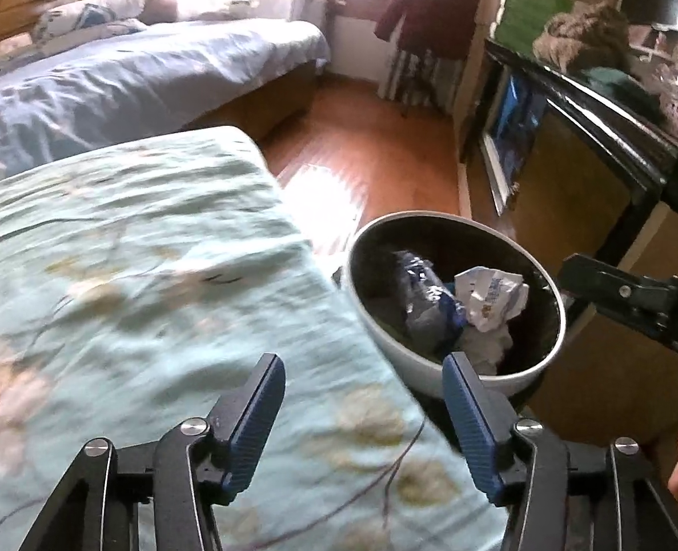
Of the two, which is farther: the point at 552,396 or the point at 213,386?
the point at 552,396

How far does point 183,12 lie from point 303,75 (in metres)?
1.06

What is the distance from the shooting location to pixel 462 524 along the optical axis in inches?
5.22

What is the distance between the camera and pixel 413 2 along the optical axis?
60.98 inches

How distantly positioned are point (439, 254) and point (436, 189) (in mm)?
1118

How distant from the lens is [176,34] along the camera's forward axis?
3.709ft

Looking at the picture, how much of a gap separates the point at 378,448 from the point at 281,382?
7.8cm

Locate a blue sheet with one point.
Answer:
(91,88)

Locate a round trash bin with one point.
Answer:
(417, 358)

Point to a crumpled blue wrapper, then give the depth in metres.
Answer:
(428, 300), 0.277 metres

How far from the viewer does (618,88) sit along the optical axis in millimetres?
482

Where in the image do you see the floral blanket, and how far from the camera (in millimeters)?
[120,266], 224 millimeters

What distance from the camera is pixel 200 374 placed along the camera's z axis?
0.18m

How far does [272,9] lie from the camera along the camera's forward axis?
1524mm

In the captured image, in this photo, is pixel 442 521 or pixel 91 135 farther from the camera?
pixel 91 135

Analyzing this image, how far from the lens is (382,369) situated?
0.655 ft

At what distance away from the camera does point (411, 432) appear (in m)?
0.17

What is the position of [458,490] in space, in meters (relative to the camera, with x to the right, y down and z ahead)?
(0.058, 0.109, 0.146)

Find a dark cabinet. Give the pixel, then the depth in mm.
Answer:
(576, 168), 396 mm

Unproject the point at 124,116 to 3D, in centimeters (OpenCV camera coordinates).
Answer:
(-44.8, -32.2, 57.7)

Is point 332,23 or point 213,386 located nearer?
point 213,386

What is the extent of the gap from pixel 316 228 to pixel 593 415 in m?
0.90
